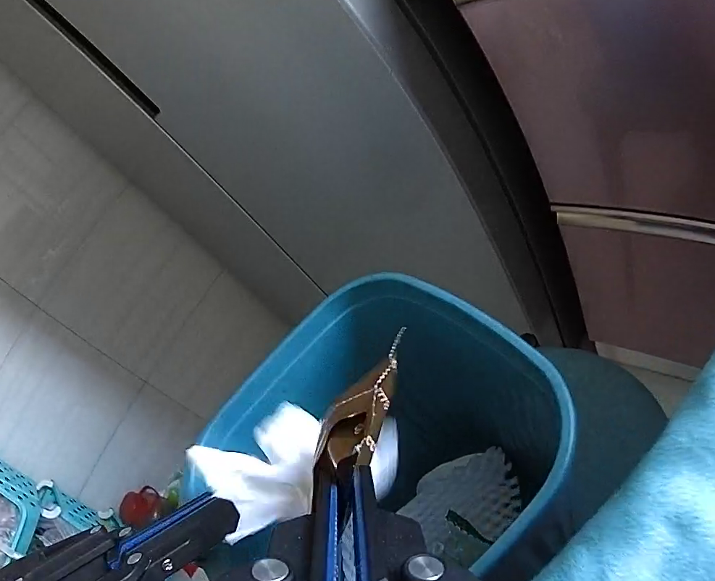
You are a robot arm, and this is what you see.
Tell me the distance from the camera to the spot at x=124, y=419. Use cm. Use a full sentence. The distance from the camera to the spot at x=124, y=419 is 107.2 cm.
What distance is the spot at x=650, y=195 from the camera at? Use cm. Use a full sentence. The estimated depth of the spot at x=650, y=195 from the camera is 47.4 cm.
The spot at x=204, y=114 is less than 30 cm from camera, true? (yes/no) no
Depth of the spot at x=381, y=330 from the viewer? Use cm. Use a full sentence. The camera is separated from the spot at x=381, y=330 by 32.5 cm.
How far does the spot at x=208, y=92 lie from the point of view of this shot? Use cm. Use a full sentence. The z-distance from the camera to the spot at x=208, y=92 is 62.6 cm.
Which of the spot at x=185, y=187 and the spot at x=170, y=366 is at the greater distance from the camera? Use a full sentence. Of the two, the spot at x=185, y=187 and the spot at x=170, y=366, the farther is the spot at x=170, y=366.
